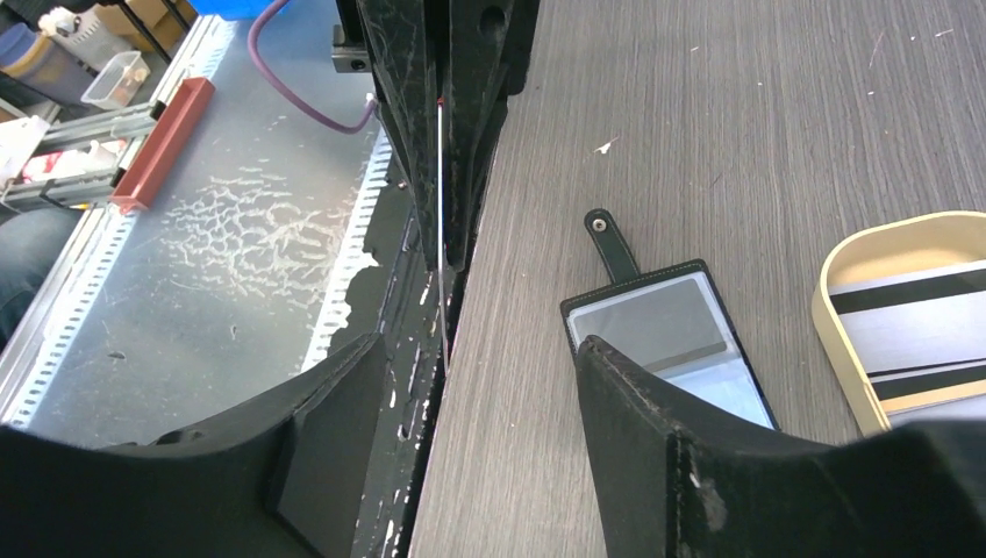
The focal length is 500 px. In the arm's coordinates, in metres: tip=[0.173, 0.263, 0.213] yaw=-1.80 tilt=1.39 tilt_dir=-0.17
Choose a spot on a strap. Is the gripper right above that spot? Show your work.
Strap: pixel (600, 226)
Going straight down, the gripper lands at: (580, 462)
Error right in the image ≈ 0.032 m
Error up in the image ≈ 0.159 m
Image right, in the arm's axes = (cos(yaw), sin(yaw)) = (cos(-1.80), sin(-1.80)) = (-0.227, -0.974)
Image up, in the arm's axes = (-sin(yaw), cos(yaw)) = (0.974, -0.227)
Move = error right × image right + error up × image up = 0.032 × (-0.227, -0.974) + 0.159 × (0.974, -0.227) = (0.148, -0.067) m
Target = tip + move = (0.173, 0.263) + (0.148, -0.067) = (0.321, 0.196) m
Distance to move = √(0.148² + (-0.067)²) = 0.162 m
Lined up (within 0.02 m)? 0.162 ≥ 0.02, so no
